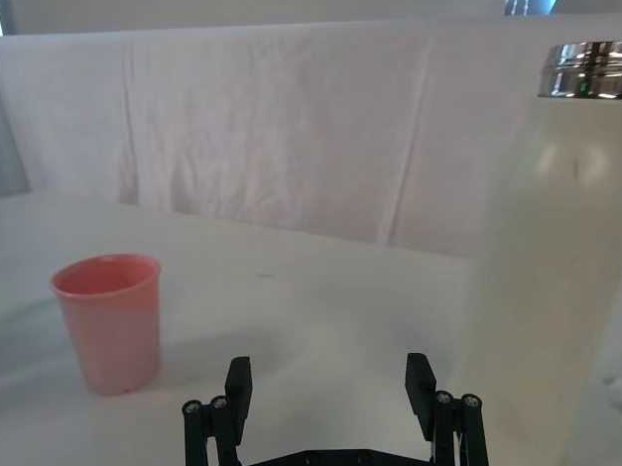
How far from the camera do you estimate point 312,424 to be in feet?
0.822

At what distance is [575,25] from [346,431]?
53.0cm

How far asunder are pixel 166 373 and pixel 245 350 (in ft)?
0.210

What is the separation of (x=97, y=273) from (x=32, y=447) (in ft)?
0.377

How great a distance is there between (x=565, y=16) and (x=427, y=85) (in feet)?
0.574

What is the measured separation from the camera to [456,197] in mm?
566

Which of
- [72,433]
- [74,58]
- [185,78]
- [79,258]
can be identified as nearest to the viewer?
[72,433]

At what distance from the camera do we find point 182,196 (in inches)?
30.04

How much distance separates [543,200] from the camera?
167 millimetres

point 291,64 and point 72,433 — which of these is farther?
point 291,64

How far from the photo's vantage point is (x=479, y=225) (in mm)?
565

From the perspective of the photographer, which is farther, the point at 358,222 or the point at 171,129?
the point at 171,129

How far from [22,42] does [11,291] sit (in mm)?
651

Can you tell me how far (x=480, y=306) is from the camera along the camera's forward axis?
0.668ft

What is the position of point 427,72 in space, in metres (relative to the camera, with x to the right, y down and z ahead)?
(0.159, -0.220, 0.536)

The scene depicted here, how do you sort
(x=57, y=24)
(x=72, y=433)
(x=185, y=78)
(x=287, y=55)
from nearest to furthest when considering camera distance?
(x=72, y=433) → (x=287, y=55) → (x=185, y=78) → (x=57, y=24)

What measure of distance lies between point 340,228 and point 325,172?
0.097 metres

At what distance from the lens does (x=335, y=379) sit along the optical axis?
0.294m

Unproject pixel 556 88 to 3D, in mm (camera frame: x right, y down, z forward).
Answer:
(106, -62, 168)

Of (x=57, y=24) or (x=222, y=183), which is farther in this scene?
(x=57, y=24)

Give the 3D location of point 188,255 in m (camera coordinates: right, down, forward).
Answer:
(-0.162, 0.030, 0.520)

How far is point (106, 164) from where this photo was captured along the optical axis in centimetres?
81.0

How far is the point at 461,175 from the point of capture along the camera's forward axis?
55.6 centimetres
